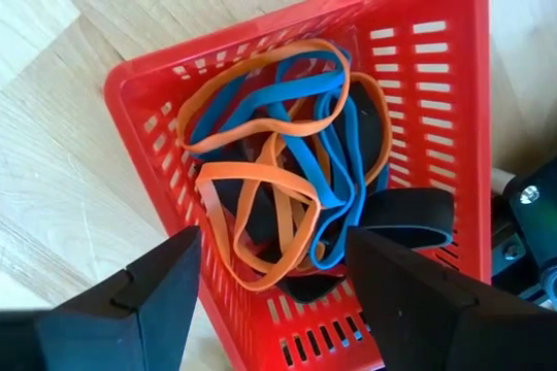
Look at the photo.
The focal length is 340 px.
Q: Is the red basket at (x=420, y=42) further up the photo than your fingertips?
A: yes
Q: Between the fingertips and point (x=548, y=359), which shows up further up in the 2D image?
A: the fingertips
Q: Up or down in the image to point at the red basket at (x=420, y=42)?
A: up
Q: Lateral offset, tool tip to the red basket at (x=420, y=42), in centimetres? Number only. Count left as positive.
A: -5.3
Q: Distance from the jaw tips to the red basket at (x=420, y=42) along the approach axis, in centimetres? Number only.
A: 3.6
